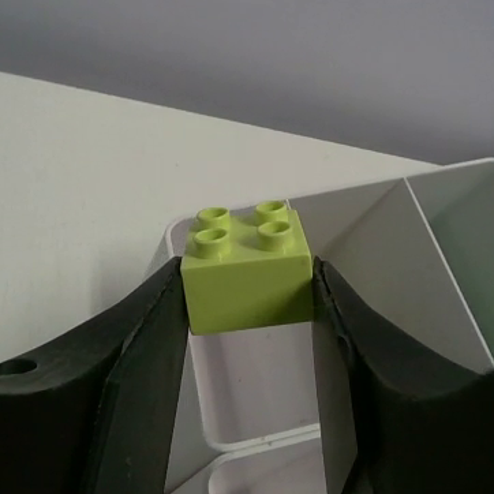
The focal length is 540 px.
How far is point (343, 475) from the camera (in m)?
0.081
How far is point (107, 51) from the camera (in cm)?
36.8
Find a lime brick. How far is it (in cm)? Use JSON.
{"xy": [247, 265], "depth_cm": 12.7}
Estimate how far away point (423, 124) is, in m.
0.501
